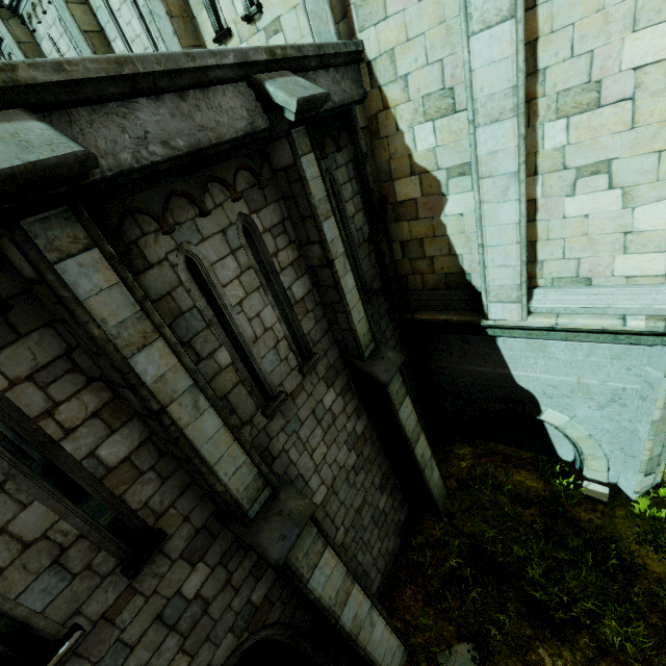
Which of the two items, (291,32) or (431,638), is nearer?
(291,32)

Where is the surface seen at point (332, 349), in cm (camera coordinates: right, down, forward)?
(-1, 30, 621)

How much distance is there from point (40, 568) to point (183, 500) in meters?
1.32

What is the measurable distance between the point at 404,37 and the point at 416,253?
12.0ft

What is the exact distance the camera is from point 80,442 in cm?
312

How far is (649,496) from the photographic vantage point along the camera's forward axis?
7367 mm

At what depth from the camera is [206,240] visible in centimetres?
402

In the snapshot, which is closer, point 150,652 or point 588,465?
point 150,652

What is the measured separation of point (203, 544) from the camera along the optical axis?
4215 mm

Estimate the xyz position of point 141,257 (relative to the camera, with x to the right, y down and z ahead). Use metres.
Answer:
(-1.99, -0.78, 3.44)

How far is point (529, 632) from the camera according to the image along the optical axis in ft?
20.9

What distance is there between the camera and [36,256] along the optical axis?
2.41m

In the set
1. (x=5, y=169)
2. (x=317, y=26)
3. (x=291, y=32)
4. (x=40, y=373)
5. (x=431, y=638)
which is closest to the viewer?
(x=5, y=169)

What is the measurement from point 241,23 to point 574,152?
674 cm

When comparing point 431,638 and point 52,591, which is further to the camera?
point 431,638

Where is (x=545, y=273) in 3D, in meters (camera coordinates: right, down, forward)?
(3.93, -1.11, 6.15)

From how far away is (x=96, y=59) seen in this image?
273cm

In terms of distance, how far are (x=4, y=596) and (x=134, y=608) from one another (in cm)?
130

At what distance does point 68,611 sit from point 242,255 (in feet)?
13.4

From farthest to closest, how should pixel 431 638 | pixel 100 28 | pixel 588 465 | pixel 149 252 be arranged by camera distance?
1. pixel 100 28
2. pixel 588 465
3. pixel 431 638
4. pixel 149 252

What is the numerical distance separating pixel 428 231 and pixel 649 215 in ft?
11.2

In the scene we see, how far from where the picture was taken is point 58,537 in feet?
9.93

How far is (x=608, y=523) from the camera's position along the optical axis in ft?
24.0
